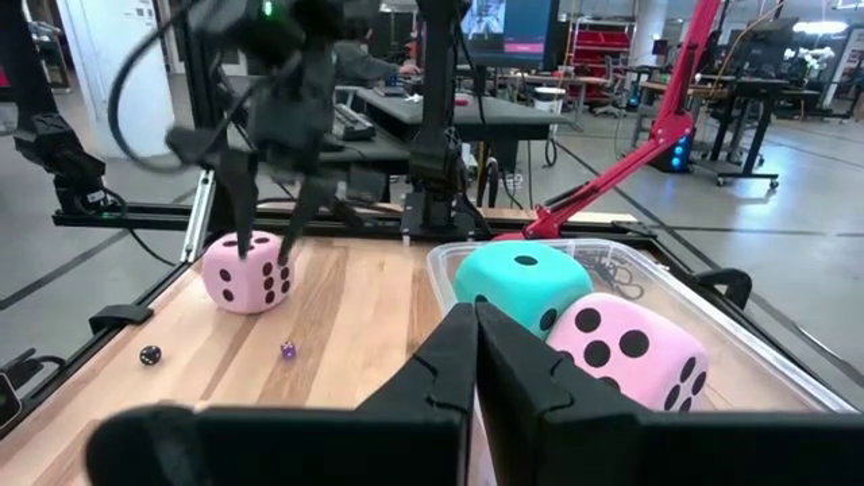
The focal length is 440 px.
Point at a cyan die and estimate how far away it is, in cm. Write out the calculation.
Pixel: (520, 276)
Opposite edges: (468, 257), (571, 303)
Span in pixels = √((571 - 468)² + (303 - 257)²) = 113 px
Actual span ≈ 8.1 cm
Distance from the camera = focal length · actual span / span in pixels = 440 · 8.1 / 113 = 31.5 cm
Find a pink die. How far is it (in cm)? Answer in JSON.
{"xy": [623, 342], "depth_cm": 26.5}
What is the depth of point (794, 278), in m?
2.529
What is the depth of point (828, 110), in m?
5.351
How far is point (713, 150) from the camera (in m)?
4.292
